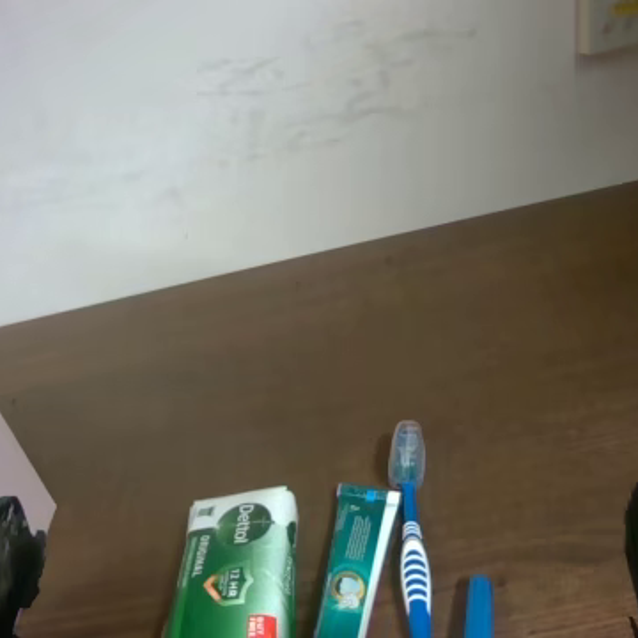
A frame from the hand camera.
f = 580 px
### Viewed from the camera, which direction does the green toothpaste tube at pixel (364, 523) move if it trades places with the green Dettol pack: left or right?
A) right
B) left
B

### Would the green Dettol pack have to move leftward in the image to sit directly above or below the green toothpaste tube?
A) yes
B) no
B

